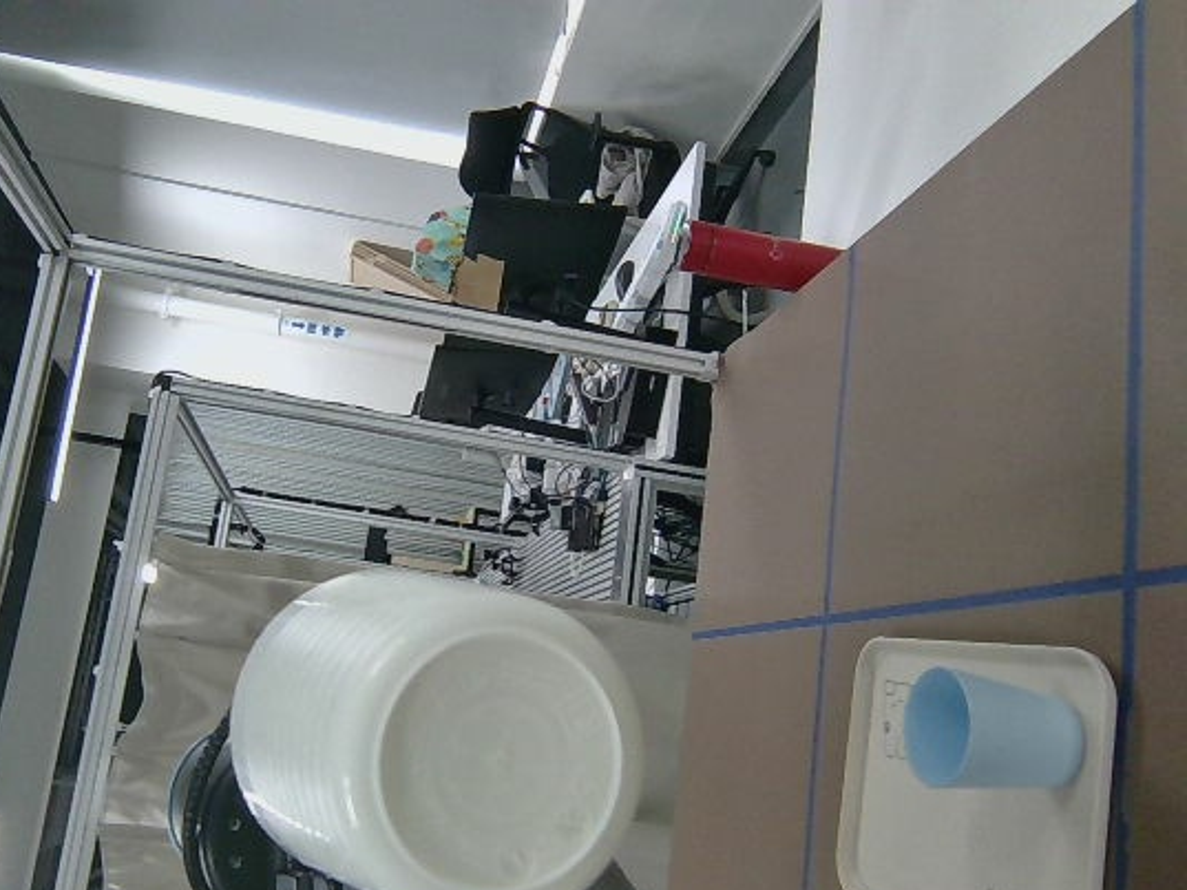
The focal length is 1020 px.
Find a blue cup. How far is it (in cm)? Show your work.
Position in the image: (978, 729)
Edge pixels: (994, 681), (994, 787)
Size in pixels = 787 - 681 = 106 px
Physical size ≈ 6.4 cm
Depth = focal length * physical size / size in pixels = 1020 * 6.4 / 106 = 61.6 cm
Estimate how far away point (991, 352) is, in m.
0.795
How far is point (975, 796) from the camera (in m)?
0.724
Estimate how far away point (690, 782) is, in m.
1.306
